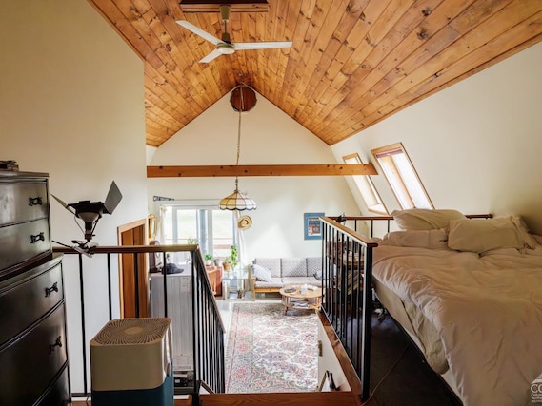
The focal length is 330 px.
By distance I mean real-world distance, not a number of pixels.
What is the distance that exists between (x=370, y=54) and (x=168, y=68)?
7.98 ft

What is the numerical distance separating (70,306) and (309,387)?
3338mm

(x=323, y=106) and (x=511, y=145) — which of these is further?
(x=323, y=106)

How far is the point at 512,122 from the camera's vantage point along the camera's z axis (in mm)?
2549

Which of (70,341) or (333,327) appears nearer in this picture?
(70,341)

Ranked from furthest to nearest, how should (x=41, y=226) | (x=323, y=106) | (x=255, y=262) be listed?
(x=255, y=262)
(x=323, y=106)
(x=41, y=226)

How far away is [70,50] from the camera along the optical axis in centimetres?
220

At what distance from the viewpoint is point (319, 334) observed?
315 cm

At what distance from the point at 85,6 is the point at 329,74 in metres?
2.47

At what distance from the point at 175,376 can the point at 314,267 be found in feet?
17.6

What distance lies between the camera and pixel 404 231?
8.43 ft

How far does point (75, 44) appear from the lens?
7.47 feet

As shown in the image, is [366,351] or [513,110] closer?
[366,351]

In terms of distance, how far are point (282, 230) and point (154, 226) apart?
9.57 feet

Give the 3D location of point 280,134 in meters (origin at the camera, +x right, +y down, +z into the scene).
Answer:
(0.21, -1.53, 7.31)

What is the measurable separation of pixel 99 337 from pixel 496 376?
160cm

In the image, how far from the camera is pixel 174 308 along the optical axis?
4.39 meters

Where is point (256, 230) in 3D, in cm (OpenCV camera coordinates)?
(-34, 65, 768)

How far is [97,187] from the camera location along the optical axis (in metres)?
2.62

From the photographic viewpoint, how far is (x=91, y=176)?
2.52 metres

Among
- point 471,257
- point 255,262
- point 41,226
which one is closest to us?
point 41,226

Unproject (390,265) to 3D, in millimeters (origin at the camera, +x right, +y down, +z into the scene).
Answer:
(733, 388, 2049)

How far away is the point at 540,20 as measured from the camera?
73.1 inches
